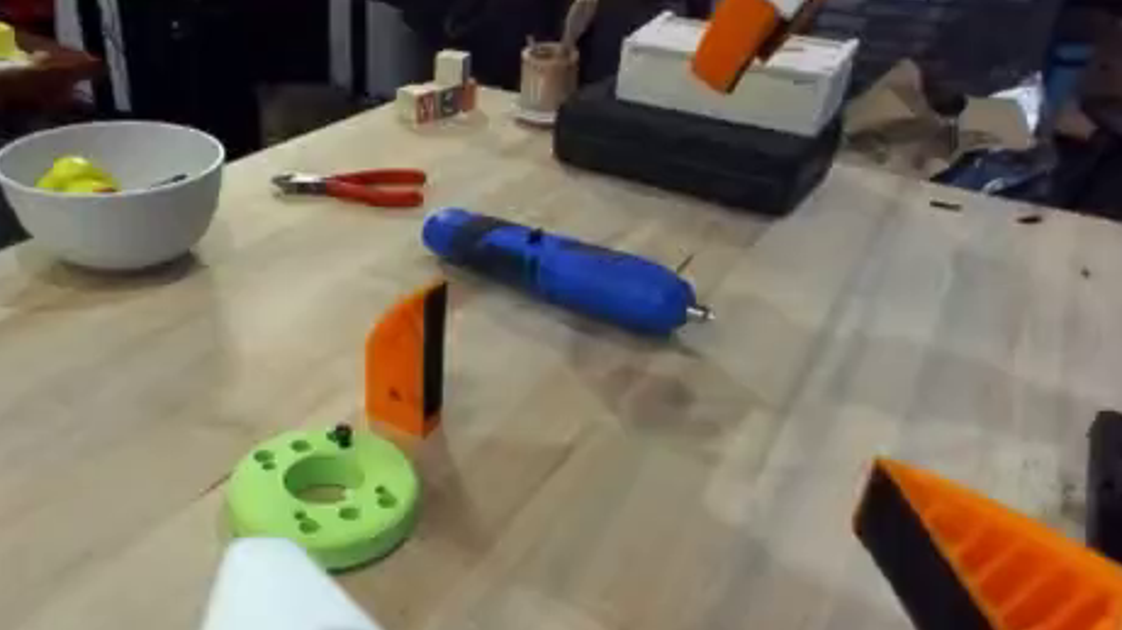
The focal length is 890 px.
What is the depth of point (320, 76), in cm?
305.0
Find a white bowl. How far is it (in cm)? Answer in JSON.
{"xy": [113, 232], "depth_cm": 57.3}
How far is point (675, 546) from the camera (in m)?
0.42
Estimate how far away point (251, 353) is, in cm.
54.7
